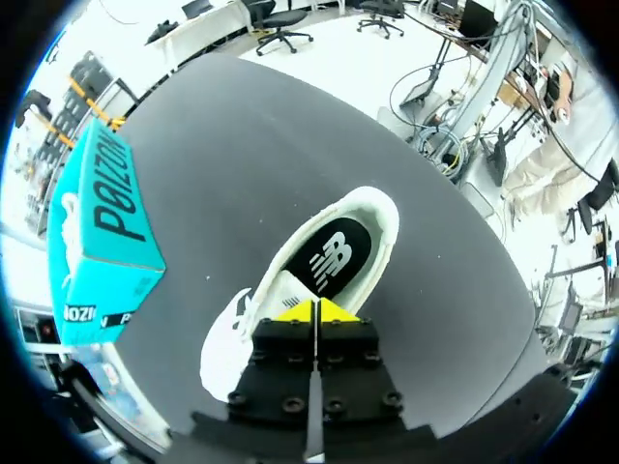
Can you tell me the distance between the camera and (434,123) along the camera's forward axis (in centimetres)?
84.4

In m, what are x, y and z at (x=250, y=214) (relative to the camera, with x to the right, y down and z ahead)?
(-0.083, -0.019, 0.264)

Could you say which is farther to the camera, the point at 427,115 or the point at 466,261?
the point at 427,115

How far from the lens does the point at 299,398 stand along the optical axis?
48mm

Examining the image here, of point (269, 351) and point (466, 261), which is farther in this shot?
point (466, 261)

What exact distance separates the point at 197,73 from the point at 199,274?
1.890ft

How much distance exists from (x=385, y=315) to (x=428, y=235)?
119 millimetres

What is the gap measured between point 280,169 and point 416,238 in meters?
0.207

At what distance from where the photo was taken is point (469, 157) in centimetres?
80.6

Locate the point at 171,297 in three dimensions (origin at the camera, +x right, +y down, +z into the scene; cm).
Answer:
(-21.4, 10.5, 24.1)

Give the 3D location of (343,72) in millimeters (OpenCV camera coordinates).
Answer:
(267, -1357, 1376)

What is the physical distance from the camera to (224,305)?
235 millimetres

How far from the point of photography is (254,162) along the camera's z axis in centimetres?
28.6

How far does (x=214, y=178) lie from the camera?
285mm

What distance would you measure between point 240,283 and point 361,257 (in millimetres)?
157

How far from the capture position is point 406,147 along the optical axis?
0.912ft

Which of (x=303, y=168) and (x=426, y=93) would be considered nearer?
(x=303, y=168)

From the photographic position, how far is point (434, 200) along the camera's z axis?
253 mm

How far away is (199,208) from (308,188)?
0.166 metres

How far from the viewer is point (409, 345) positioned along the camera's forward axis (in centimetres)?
20.7

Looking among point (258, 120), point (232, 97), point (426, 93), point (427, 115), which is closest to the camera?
point (258, 120)

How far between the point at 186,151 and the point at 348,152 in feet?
0.961

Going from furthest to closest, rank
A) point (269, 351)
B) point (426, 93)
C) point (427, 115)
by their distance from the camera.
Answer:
1. point (427, 115)
2. point (426, 93)
3. point (269, 351)
